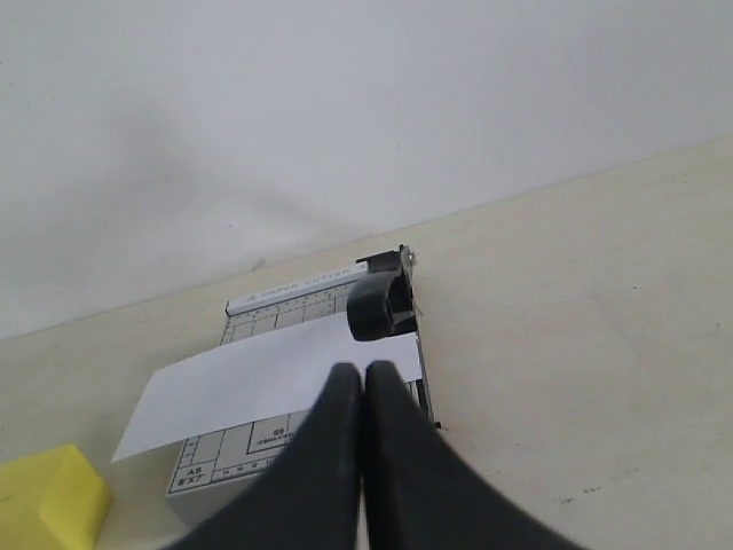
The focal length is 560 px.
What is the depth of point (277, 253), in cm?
71.4
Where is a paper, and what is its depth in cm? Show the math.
Pixel: (268, 375)
Opposite edges: (132, 412), (414, 336)
Span in the image = √((414 − 132)² + (412 − 336)²) = 292 px
Real span ≈ 25.0 cm
Depth = focal length × real span / span in the image = 560 × 25.0 / 292 = 47.9 cm
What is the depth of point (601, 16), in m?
0.566
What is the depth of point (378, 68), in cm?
59.1
